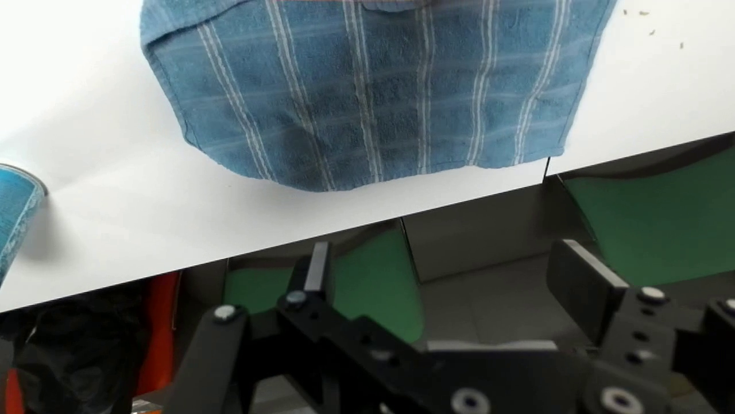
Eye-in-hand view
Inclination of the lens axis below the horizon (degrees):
39 deg
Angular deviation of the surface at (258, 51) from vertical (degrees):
83 deg
